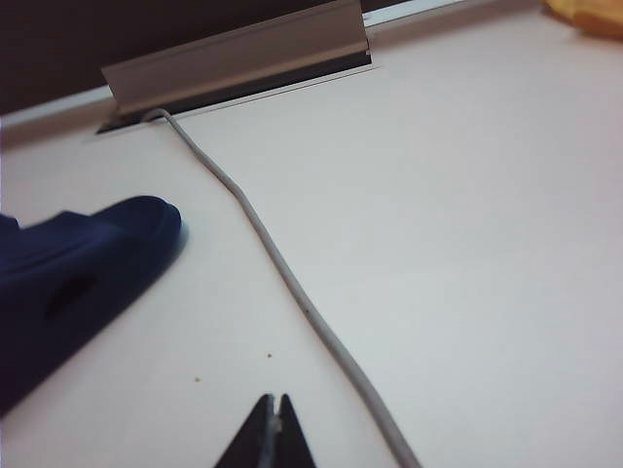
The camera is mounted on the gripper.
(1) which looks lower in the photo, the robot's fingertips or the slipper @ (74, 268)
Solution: the robot's fingertips
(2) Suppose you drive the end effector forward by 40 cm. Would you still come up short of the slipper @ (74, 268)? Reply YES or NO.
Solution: NO
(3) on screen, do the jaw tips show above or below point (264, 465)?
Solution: above
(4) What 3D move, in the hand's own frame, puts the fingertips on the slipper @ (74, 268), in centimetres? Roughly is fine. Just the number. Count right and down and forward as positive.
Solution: -15, 8, 16
